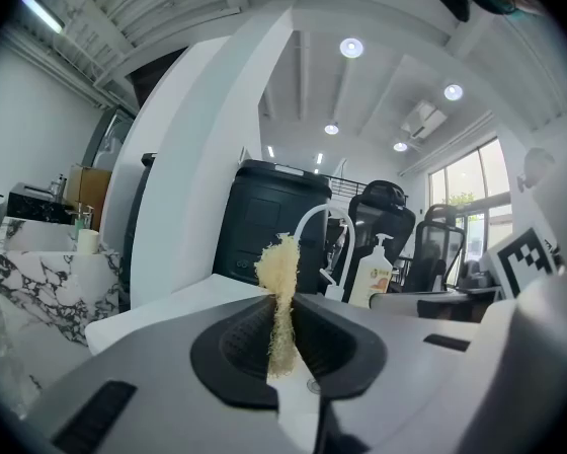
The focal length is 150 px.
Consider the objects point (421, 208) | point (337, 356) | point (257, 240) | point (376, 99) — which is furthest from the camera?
point (421, 208)

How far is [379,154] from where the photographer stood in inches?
233.06

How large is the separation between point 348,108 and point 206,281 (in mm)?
6935

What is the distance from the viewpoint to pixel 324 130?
18.744ft

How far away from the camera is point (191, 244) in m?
0.448

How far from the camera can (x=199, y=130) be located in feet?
1.323

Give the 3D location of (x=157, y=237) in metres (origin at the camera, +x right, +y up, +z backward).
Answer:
(-0.391, -0.035, -0.396)

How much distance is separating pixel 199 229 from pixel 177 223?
93 mm

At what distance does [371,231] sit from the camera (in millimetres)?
792

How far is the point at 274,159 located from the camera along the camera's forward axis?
21.060ft

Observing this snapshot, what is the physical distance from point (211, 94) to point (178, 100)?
1.130 metres

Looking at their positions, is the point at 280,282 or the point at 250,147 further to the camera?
the point at 250,147

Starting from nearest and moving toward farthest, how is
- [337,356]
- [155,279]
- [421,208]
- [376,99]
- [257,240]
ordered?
[337,356] < [155,279] < [257,240] < [376,99] < [421,208]

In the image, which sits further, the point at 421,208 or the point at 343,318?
the point at 421,208

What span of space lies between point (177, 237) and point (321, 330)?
45.2 centimetres

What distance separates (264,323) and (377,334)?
2.69 inches

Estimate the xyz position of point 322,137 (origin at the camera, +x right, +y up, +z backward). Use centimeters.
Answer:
(169.3, 389.2, -592.2)

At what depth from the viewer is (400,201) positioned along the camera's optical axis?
2.492 ft

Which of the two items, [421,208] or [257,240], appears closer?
[257,240]

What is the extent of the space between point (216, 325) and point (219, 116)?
22.04 inches

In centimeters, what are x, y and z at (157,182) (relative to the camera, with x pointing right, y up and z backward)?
(-41.6, 14.3, -40.8)

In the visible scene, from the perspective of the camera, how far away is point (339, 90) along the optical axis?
4.092m

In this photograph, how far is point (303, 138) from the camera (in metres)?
6.007
